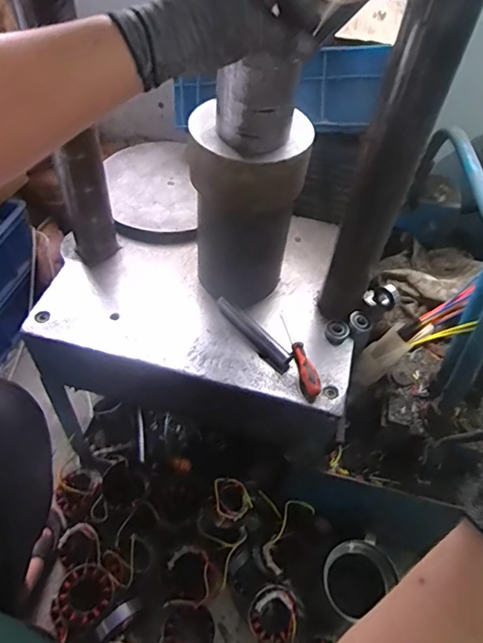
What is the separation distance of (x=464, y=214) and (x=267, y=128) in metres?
0.824

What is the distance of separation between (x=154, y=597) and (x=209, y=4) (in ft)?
2.851

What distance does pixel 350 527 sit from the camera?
0.861 m

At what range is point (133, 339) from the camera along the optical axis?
66.8cm

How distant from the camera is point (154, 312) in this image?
2.306ft

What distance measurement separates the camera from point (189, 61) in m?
0.377

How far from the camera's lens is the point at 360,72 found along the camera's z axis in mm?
754

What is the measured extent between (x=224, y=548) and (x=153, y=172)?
2.286ft

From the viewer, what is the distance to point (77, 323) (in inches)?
26.92

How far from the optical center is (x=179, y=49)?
36.7 cm

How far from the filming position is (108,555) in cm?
86.1

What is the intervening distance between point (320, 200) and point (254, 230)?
0.436m

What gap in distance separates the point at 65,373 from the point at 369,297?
0.476 meters

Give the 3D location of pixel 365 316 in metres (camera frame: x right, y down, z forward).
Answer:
(0.185, -0.007, 0.706)

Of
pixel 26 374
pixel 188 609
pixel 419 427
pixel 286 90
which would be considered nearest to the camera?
pixel 286 90

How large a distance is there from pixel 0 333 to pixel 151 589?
2.169 feet

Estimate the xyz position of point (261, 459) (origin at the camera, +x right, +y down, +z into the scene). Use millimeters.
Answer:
(36, 244, 835)

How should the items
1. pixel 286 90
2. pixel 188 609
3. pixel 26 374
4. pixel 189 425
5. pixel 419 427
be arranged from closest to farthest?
pixel 286 90 → pixel 419 427 → pixel 188 609 → pixel 189 425 → pixel 26 374

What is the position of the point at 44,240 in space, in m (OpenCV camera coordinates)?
(-0.483, -0.198, 1.166)

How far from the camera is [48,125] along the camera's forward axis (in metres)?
0.347

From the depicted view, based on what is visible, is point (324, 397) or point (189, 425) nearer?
point (324, 397)

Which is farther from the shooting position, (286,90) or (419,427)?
(419,427)
